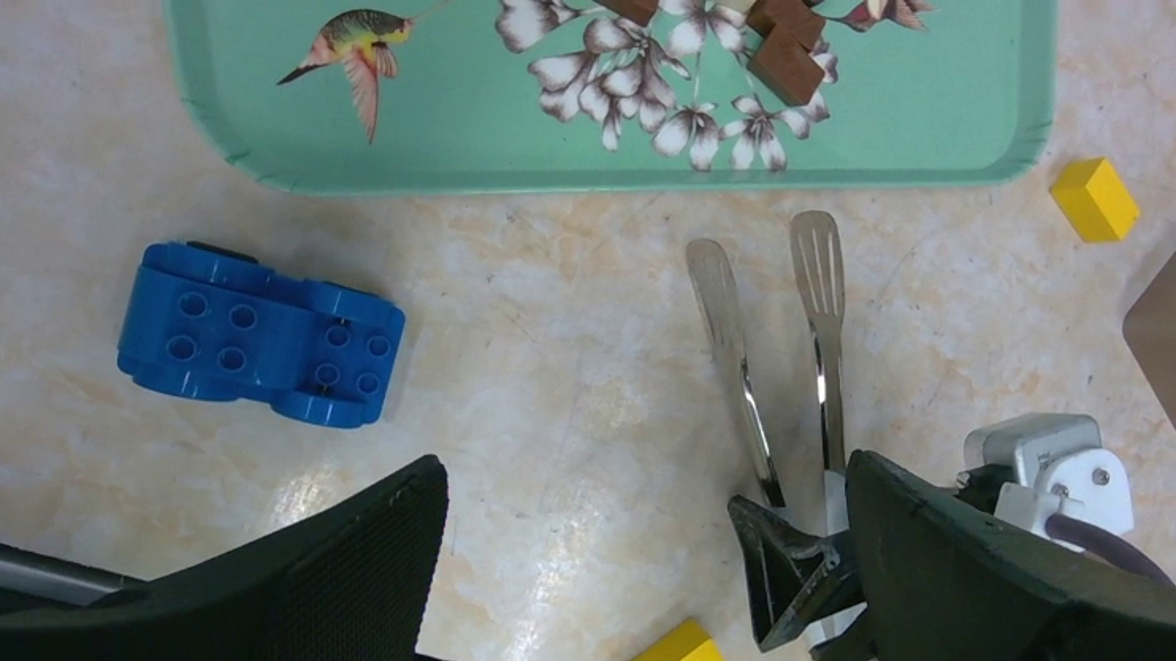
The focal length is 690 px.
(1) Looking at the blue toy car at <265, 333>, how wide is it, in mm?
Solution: The width of the blue toy car at <265, 333> is 50 mm.
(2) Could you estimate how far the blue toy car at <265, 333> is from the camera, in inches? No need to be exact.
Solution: The distance from the camera to the blue toy car at <265, 333> is 10 in.
